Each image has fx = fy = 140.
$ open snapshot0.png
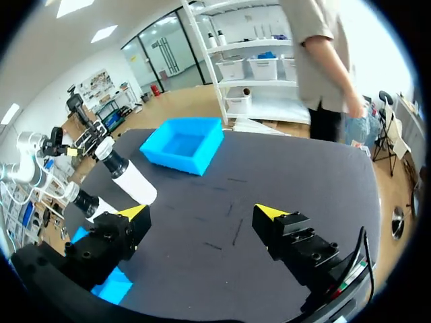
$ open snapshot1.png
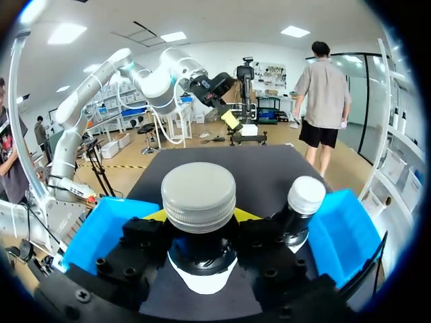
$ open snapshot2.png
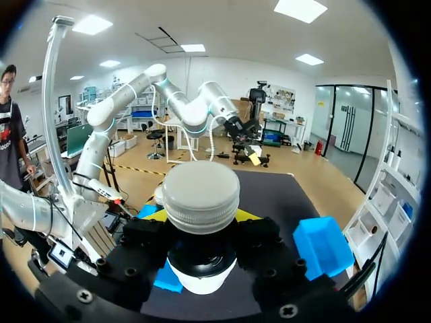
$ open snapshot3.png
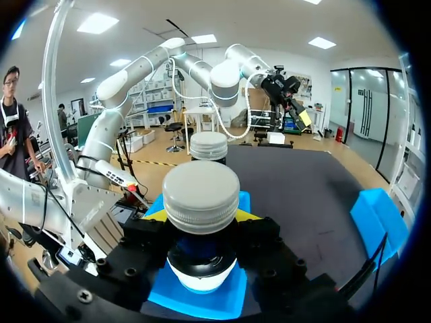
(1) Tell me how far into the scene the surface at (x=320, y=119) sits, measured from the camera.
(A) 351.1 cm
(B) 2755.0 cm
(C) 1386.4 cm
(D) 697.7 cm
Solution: A
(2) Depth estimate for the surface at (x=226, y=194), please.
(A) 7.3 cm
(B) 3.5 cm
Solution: A
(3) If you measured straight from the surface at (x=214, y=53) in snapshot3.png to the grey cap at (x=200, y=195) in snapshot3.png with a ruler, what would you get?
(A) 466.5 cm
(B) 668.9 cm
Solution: A
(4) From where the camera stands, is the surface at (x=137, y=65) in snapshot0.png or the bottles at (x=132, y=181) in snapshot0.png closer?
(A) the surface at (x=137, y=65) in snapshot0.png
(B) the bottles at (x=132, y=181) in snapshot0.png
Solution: B
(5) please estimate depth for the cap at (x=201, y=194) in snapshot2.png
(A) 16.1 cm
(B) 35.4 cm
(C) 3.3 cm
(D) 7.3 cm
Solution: D
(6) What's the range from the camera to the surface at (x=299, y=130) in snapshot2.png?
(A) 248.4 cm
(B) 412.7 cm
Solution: B
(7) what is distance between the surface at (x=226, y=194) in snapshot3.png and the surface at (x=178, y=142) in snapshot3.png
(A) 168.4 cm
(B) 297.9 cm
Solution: B
